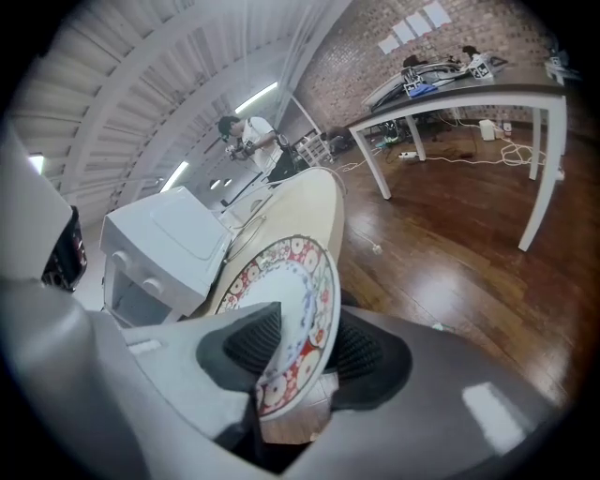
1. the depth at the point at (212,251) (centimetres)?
31 centimetres from the camera.
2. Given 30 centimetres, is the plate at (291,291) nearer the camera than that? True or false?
True.
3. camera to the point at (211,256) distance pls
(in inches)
12 inches from the camera.
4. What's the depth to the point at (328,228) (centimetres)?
Approximately 16 centimetres.
